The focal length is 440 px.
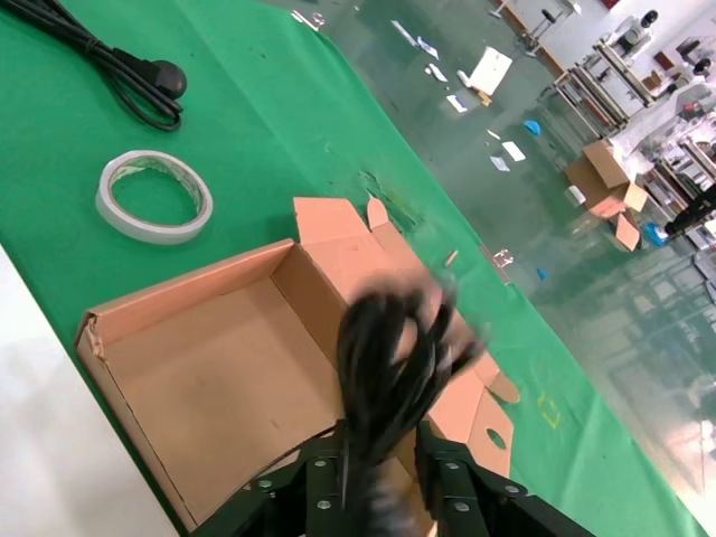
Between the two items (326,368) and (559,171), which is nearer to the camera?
(326,368)

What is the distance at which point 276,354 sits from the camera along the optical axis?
36.7 cm

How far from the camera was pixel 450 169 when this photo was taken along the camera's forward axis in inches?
102.00

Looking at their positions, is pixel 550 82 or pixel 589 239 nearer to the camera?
pixel 589 239

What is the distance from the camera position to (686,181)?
4.746 m

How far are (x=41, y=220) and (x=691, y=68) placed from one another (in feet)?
21.385

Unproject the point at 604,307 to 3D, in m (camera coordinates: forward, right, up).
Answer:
(2.993, 1.679, -0.246)

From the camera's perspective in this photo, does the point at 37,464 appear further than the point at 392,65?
No

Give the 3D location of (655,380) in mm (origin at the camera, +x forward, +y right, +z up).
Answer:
(2858, 1941, -723)

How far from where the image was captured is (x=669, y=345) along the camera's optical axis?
11.049 ft

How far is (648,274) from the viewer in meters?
3.949

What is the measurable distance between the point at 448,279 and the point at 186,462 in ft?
1.279

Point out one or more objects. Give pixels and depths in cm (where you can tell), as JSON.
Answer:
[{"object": "white ring", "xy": [152, 198]}, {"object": "empty box", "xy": [214, 370], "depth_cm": 32.7}]

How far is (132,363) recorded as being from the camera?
29.4 cm

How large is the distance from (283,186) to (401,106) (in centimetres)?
235.7

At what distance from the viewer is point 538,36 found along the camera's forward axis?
5524 millimetres

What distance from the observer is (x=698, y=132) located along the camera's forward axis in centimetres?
458.2

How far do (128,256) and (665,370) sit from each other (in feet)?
11.943
